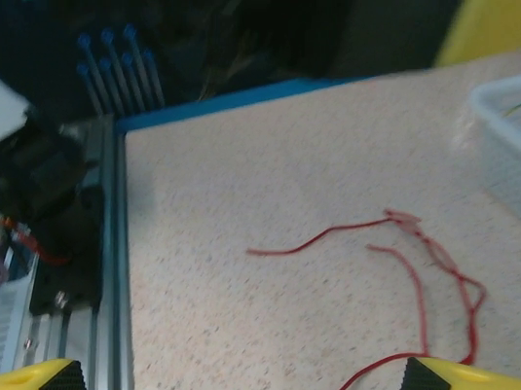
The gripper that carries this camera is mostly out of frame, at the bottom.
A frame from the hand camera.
Input: Suppose you drive the end effector forward by 500 mm. Would you still come up short of the basket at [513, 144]?
Output: No
Input: Left or right: where is the basket relative to the jaws?
Output: Right
